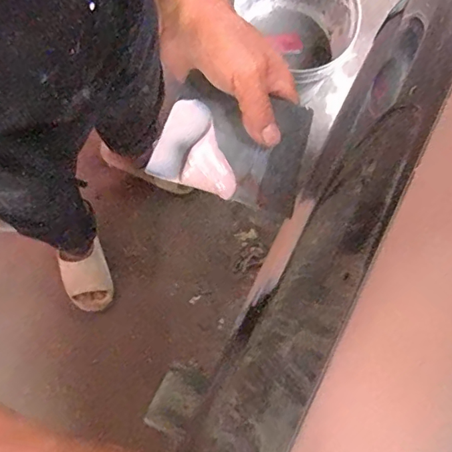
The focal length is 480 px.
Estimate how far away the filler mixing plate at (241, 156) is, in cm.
38.4
